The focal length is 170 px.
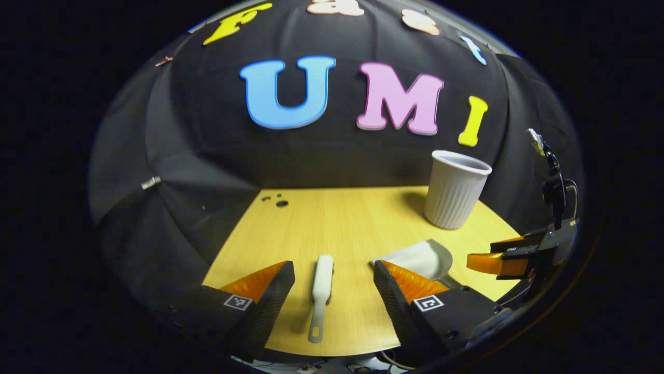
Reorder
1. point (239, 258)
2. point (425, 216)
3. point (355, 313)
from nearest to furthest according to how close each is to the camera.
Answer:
point (355, 313), point (239, 258), point (425, 216)

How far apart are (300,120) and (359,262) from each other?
1.729 feet

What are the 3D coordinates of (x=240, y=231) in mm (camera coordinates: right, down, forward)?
(-327, 167, 515)

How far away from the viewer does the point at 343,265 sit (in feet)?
1.308

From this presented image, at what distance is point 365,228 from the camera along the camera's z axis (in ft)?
1.731

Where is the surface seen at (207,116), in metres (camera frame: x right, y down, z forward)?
(-0.469, -0.316, 0.438)

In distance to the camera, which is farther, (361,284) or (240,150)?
(240,150)

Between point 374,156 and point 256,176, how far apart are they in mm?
508

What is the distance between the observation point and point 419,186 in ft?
2.471

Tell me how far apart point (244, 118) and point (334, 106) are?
0.323 m

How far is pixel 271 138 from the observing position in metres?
0.557

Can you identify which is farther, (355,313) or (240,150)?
(240,150)

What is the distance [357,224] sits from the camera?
55.4 centimetres

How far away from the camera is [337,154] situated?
625mm

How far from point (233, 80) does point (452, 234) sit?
3.180 ft

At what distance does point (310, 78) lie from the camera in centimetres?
40.6

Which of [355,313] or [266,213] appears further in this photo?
[266,213]

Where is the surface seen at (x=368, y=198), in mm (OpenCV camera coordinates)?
(159, 39, 703)

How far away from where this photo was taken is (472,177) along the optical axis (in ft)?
1.146

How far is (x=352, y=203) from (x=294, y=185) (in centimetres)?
27.2

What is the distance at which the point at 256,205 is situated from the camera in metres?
0.671

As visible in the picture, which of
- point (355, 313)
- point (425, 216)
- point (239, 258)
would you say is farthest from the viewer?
point (425, 216)

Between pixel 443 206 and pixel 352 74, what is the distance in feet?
1.865
